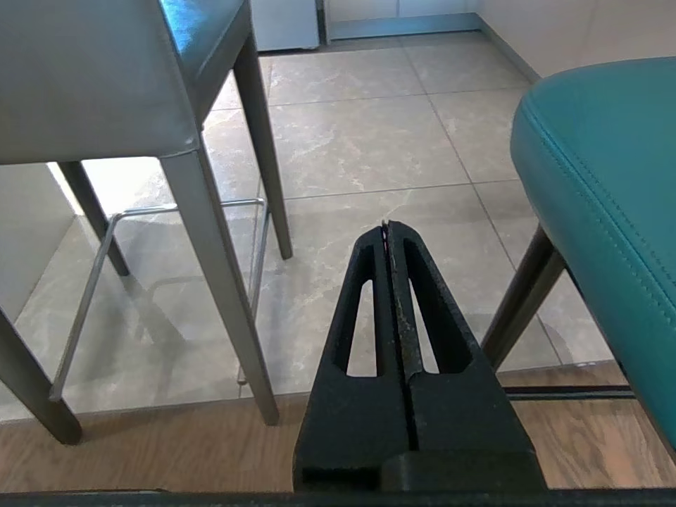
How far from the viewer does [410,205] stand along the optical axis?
120.5cm

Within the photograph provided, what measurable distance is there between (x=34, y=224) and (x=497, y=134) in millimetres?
1316

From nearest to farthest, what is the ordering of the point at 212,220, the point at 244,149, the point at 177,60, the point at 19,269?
the point at 177,60 → the point at 212,220 → the point at 19,269 → the point at 244,149

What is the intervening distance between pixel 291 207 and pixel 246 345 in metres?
0.646

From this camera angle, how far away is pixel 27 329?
96.8cm

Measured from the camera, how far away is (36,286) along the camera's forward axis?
1.058 metres

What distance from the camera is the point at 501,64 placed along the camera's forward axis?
183.5cm

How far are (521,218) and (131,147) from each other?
3.176ft

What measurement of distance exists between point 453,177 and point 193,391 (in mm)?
882

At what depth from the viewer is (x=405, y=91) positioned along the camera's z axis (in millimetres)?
1707

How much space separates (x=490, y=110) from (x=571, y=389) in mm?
1155

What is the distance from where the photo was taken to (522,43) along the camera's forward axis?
5.455ft

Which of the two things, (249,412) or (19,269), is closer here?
(249,412)

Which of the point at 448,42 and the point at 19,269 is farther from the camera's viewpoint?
the point at 448,42

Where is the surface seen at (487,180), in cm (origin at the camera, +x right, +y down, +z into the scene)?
(42.2, -20.5, 126.4)

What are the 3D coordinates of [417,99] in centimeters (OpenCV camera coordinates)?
(29.1, -56.4, 165.4)

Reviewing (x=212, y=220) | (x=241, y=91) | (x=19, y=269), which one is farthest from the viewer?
(x=19, y=269)

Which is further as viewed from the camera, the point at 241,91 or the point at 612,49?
the point at 612,49

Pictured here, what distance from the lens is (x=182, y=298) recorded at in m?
1.008

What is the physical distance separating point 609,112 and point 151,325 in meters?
0.907

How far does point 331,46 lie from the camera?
2067 millimetres

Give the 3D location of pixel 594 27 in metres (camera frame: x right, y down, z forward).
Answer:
(0.694, -0.612, 1.196)

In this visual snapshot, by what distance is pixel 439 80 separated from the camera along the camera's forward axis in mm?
1761
